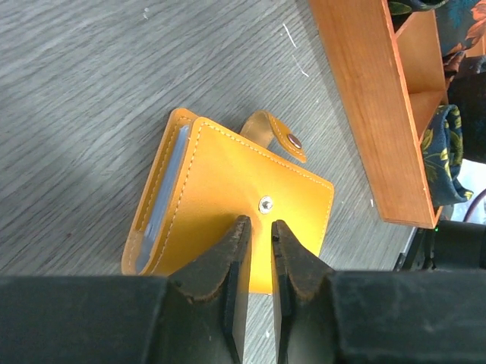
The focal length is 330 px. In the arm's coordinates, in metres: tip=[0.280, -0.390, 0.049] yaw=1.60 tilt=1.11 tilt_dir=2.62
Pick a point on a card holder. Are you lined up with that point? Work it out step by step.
Card holder: at (220, 178)
Going straight down, the gripper lands at: (254, 222)
Error right in the picture: about -0.021 m
Error up in the picture: about 0.021 m
Picture right, in the arm's axes = (cos(yaw), sin(yaw)) = (cos(1.60), sin(1.60)) = (-0.029, 1.000)
Picture up, in the arm's axes = (-sin(yaw), cos(yaw)) = (-1.000, -0.029)
Move = error right * picture right + error up * picture up = -0.021 * (-0.029, 1.000) + 0.021 * (-1.000, -0.029) = (-0.020, -0.022) m
New position = tip + move = (0.280, -0.390) + (-0.020, -0.022) = (0.260, -0.412) m
Distance to move = sqrt((-0.020)^2 + (-0.022)^2) = 0.030 m
Lined up (within 0.02 m)? 0.030 >= 0.02, so no
